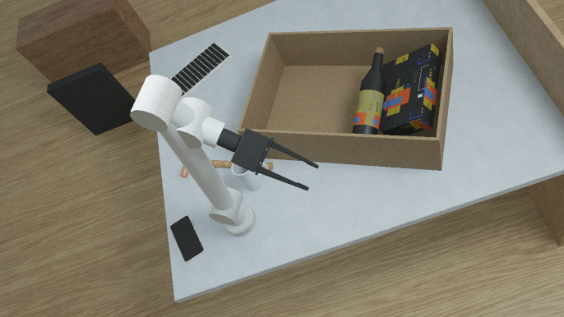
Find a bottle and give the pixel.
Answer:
(371, 98)

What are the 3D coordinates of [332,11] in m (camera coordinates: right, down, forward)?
(0.193, -0.561, 1.944)

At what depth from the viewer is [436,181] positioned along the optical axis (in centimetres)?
147.7

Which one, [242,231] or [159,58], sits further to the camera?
[159,58]

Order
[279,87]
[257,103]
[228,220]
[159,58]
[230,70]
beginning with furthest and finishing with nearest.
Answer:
[159,58], [230,70], [279,87], [257,103], [228,220]

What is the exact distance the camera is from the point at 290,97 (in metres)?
1.791

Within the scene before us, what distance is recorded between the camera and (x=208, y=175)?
1.283m

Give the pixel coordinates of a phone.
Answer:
[187,239]

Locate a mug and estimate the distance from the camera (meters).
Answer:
(248, 177), 1.572 meters

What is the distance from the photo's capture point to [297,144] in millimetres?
1554

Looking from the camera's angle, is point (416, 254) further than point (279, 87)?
Yes

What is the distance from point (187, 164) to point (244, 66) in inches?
31.99

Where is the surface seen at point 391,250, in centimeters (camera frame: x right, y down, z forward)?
(44.9, 37.8, 207.9)

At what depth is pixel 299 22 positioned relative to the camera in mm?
1968

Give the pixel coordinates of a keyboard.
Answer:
(201,68)

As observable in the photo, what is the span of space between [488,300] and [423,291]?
23.2 cm

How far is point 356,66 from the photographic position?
5.814 ft

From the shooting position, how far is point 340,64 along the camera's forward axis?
1790 mm

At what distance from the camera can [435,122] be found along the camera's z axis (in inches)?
61.82

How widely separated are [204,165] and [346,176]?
20.09 inches

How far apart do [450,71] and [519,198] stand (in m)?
0.754
